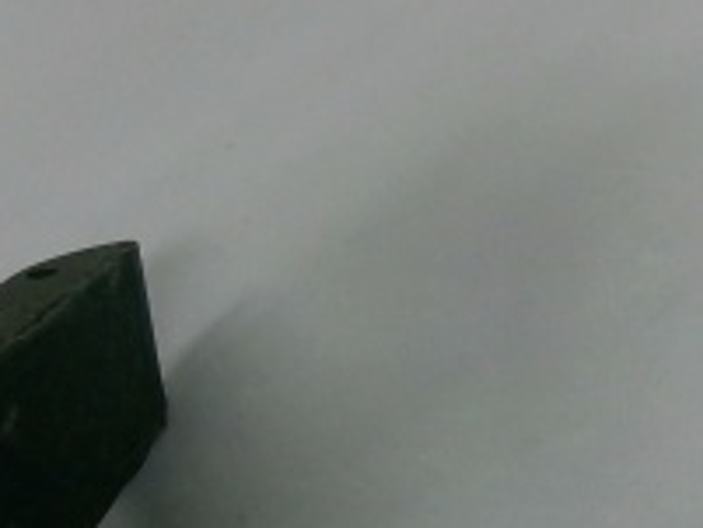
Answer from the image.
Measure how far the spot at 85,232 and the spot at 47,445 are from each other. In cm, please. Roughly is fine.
About 5 cm.

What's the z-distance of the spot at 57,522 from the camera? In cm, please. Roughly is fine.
About 7 cm.

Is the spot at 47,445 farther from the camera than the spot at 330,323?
Nope.

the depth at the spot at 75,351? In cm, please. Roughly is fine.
About 7 cm.

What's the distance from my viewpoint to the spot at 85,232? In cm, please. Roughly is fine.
About 11 cm.

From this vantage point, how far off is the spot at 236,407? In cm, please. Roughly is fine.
About 10 cm.

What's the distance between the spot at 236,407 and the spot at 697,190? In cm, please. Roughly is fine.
About 7 cm.

